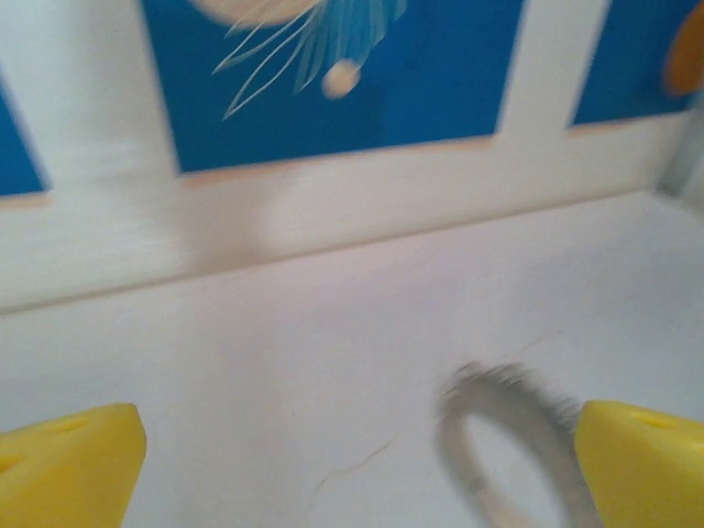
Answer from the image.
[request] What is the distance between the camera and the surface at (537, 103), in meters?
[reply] 0.589 m
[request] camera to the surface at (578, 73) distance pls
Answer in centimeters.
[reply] 58.5 cm
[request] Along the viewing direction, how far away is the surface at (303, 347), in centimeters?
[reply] 44.7 cm
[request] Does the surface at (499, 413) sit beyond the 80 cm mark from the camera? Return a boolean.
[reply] false
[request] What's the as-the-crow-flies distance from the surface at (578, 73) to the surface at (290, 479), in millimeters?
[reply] 610 mm
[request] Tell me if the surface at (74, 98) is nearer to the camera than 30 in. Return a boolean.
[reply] true
